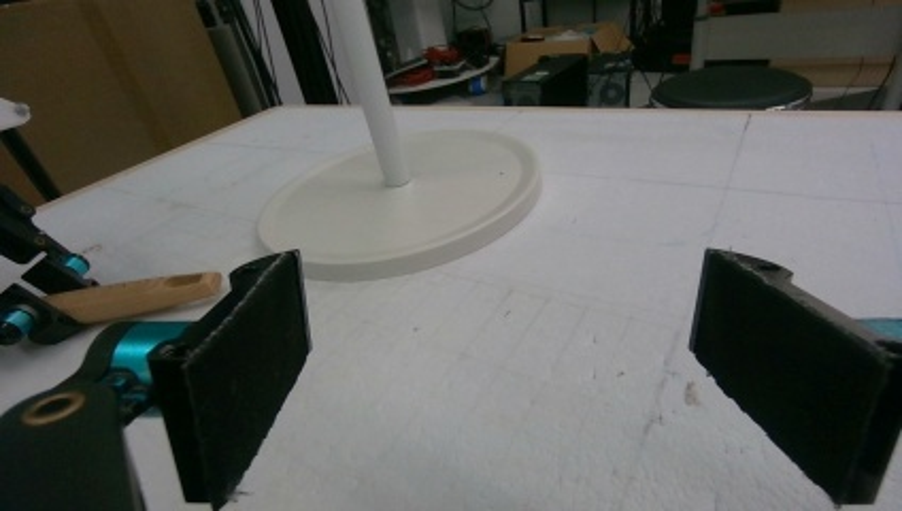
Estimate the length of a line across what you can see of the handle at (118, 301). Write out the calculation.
Real size ≈ 9.0 cm
Edge pixels: (60, 311), (219, 284)
Apparent size = √((219 − 60)² + (311 − 284)²) = 161 px
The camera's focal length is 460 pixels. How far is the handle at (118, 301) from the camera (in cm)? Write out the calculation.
Distance from the camera = focal length × real size / apparent size = 460 × 9.0 / 161 = 25.7 cm
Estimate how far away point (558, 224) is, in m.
0.274
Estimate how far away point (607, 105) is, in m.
1.737
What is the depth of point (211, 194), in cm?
42.4
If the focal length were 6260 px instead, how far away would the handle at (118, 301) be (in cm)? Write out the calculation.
Distance from the camera = focal length × real size / apparent size = 6260 × 9.0 / 161 = 349.9 cm
